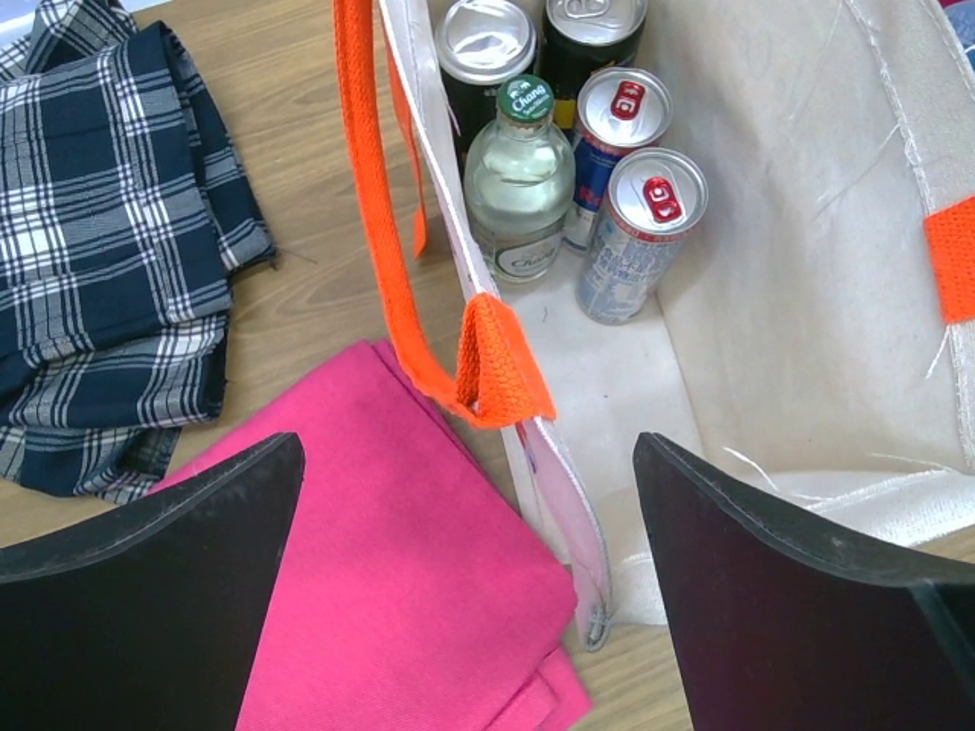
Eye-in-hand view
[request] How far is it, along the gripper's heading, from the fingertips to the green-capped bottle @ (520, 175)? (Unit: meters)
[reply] Measured along the approach axis, the fingertips are short of the green-capped bottle @ (520, 175) by 0.201 m.
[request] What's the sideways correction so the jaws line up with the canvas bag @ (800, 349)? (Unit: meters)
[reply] The lateral offset of the canvas bag @ (800, 349) from the gripper fingertips is 0.151 m right.
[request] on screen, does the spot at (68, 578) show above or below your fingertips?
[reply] In the camera image, the spot at (68, 578) is below the fingertips.
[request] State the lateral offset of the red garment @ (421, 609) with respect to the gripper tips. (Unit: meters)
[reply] The lateral shift required before the jaws line up with the red garment @ (421, 609) is 0.036 m left.
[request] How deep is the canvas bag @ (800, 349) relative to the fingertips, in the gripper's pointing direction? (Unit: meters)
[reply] The gripper's remaining advance to be level with the canvas bag @ (800, 349) is 0.104 m.
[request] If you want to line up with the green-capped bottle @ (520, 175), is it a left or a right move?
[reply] Compared with the jaws, the green-capped bottle @ (520, 175) is off to the right.
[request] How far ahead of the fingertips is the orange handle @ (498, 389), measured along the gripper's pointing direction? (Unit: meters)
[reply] Moving straight along its axis, the tool tip reaches the level of the orange handle @ (498, 389) after 0.021 m.
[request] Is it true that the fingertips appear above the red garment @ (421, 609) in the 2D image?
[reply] Yes.
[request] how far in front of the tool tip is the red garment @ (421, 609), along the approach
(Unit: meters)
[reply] Depth-wise, along the approach, the red garment @ (421, 609) lies in front of the fingers by 0.039 m.
